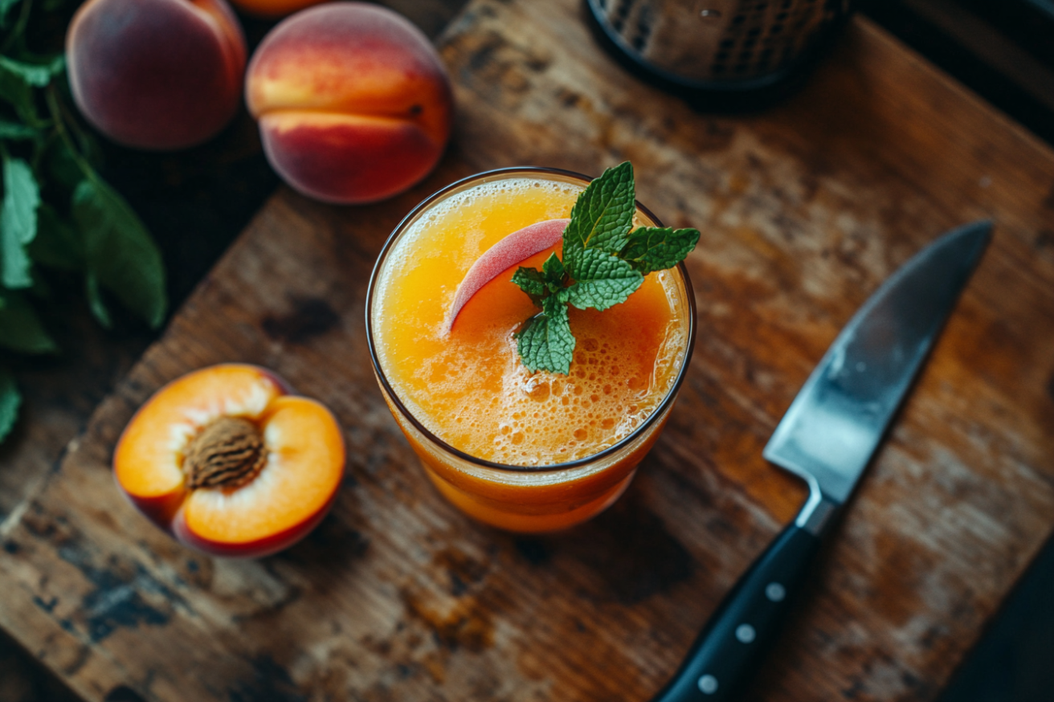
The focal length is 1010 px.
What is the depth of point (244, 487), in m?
0.315
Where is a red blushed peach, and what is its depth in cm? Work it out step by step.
Position in the image: (232, 461)
Edge pixels: (114, 452), (341, 471)
Size in the image = √((341 - 114)² + (471 - 452)²) = 228 px
Real size ≈ 7.2 cm
Depth = focal length · real size / size in the image = 1010 · 7.2 / 228 = 31.9 cm
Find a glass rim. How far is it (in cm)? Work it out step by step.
Position in the image: (492, 463)
Edge pixels: (378, 254), (663, 412)
Size in the image = √((663 - 378)² + (412 - 254)²) = 326 px
Real size ≈ 8.2 cm
Depth = focal length · real size / size in the image = 1010 · 8.2 / 326 = 25.4 cm
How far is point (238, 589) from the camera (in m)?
0.334
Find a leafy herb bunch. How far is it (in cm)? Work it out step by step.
Position in the image: (594, 267)
Edge pixels: (523, 361), (632, 168)
Size in the image = √((632 - 523)² + (361 - 168)²) = 222 px
Real size ≈ 5.5 cm
Depth = focal length · real size / size in the image = 1010 · 5.5 / 222 = 25.0 cm
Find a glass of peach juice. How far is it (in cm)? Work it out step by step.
Position in the image: (483, 370)
Edge pixels: (426, 199), (606, 506)
Size in the image = √((606 - 426)² + (506 - 199)²) = 356 px
Real size ≈ 9.3 cm
Depth = focal length · real size / size in the image = 1010 · 9.3 / 356 = 26.4 cm
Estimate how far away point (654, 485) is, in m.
0.342
